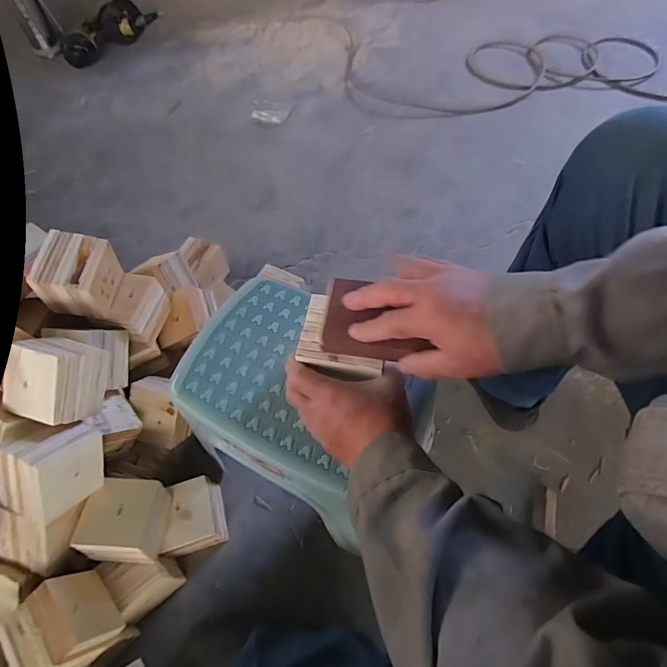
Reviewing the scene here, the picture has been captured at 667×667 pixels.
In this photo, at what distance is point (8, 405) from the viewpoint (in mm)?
588

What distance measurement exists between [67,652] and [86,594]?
7.4 centimetres

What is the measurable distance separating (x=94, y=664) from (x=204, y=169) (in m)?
1.105

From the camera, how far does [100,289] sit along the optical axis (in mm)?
666

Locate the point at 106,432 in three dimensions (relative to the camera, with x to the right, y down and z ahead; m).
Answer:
(-0.340, 0.149, 0.653)

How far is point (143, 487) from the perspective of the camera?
646 millimetres

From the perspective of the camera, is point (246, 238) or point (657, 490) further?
point (246, 238)

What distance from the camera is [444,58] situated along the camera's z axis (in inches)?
57.47

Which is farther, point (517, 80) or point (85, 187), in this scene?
point (517, 80)

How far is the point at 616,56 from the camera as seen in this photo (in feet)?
4.669

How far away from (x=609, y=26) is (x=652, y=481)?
6.082 ft

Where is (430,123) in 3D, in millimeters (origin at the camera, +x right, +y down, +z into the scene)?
(285, -617, 1279)

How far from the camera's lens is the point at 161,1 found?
1.924 metres

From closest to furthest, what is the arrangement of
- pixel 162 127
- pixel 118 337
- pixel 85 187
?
pixel 118 337
pixel 85 187
pixel 162 127

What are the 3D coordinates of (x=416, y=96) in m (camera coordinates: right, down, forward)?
(0.259, -0.737, 1.355)

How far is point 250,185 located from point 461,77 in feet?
2.620

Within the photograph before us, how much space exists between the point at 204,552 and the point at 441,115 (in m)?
1.279

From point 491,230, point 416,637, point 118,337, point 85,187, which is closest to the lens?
point 416,637

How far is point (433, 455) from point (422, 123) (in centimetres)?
97.7

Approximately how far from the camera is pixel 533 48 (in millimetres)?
1448

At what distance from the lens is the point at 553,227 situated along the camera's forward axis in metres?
0.508

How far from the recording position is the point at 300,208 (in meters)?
1.137

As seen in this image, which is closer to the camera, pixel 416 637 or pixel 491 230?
pixel 416 637
